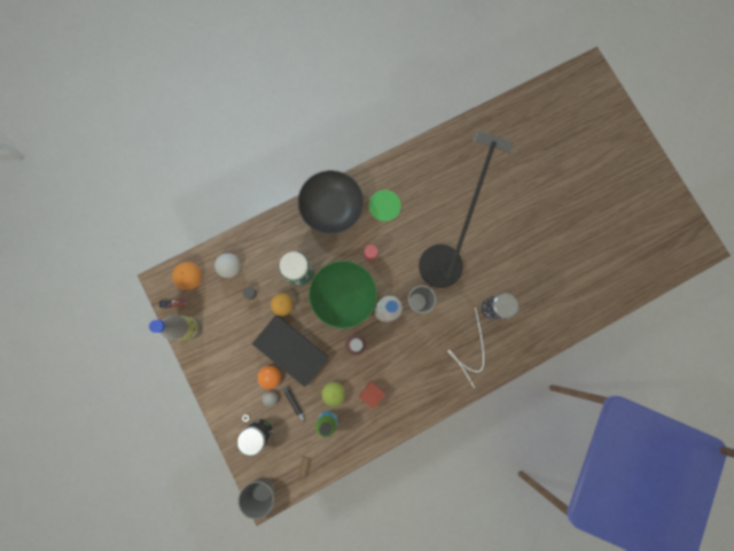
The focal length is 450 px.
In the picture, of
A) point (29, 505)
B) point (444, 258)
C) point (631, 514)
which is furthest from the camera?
point (29, 505)

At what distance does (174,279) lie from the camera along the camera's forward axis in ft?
3.899

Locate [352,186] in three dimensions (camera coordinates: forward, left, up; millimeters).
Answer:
(1273, 41, 252)

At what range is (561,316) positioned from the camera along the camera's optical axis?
1272mm

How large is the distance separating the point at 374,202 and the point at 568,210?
0.569 meters

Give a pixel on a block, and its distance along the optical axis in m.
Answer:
[372, 395], 1.182 m

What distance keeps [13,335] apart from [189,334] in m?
1.256

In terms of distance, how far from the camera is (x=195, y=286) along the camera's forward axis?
121.3cm

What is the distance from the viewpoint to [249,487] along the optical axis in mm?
1156

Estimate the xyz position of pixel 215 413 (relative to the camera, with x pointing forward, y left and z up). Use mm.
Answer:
(1204, 407, -370)

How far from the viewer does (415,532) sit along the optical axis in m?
1.821

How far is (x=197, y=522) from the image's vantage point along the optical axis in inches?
70.79

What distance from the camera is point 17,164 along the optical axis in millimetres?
1973

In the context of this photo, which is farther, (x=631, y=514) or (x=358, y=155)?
(x=358, y=155)

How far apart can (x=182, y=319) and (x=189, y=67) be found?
147.8cm

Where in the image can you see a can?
[255,437]

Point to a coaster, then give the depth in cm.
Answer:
(384,206), 129.5 cm

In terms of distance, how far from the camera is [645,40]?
216.2 centimetres

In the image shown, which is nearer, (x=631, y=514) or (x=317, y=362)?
(x=317, y=362)

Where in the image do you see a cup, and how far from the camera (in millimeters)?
(421, 299), 1261 millimeters

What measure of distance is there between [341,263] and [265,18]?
5.003 ft
